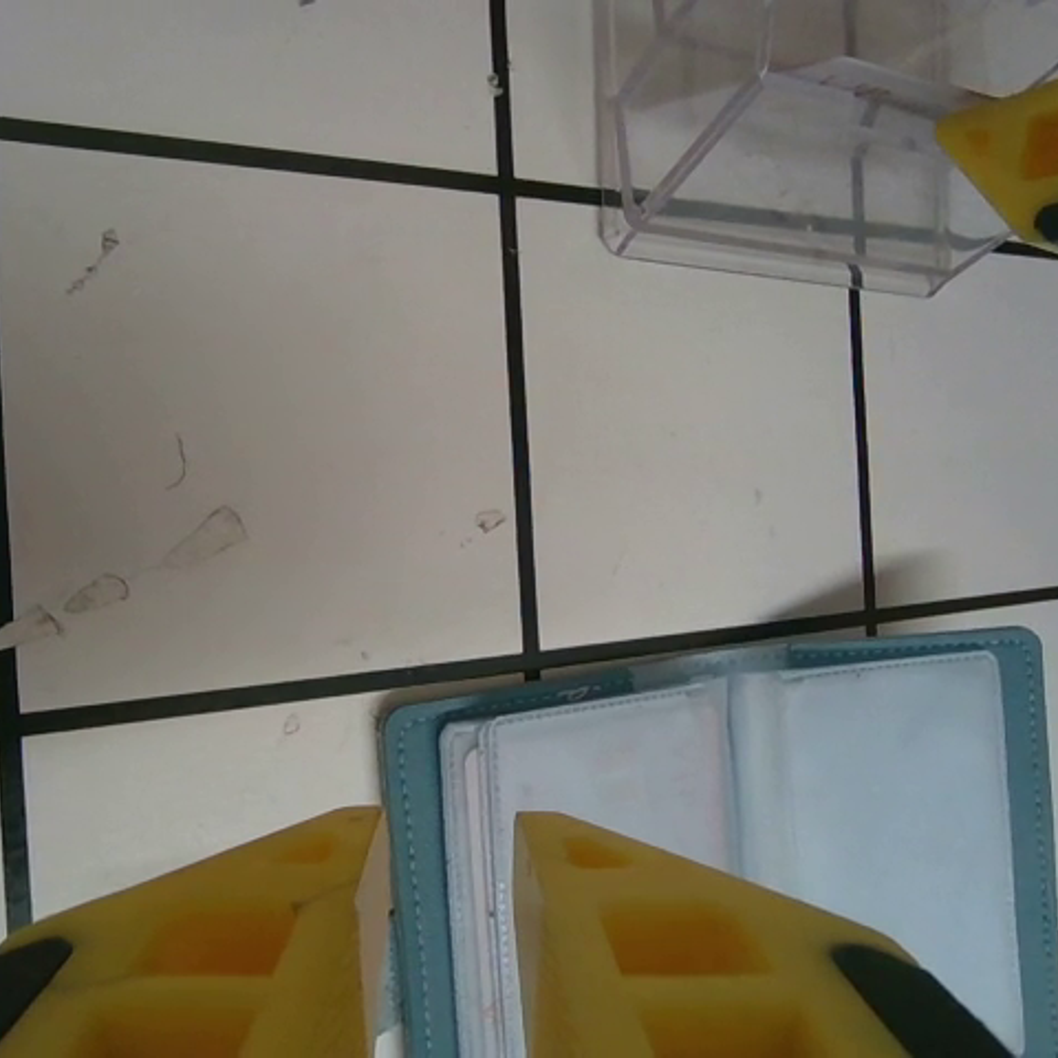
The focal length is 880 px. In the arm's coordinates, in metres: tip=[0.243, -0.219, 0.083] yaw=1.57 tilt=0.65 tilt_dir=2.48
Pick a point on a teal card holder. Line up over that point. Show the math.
Teal card holder: at (895, 816)
Spot straight below the gripper: (276, 731)
Gap right in the image ~ 0.142 m
Gap up in the image ~ -0.027 m
Image right, in the arm's axes = (cos(yaw), sin(yaw)) = (cos(1.57), sin(1.57)) = (0.001, 1.000)
Image up, in the arm's axes = (-sin(yaw), cos(yaw)) = (-1.000, 0.001)
Move = gap right * image right + gap up * image up = 0.142 * (0.001, 1.000) + (-0.027) * (-1.000, 0.001) = (0.027, 0.142) m
Target = tip + move = (0.243, -0.219) + (0.027, 0.142) = (0.270, -0.077) m
Distance to move = sqrt(0.027**2 + 0.142**2) = 0.145 m
Lined up before moving (within 0.02 m)? 0.145 >= 0.02, so no
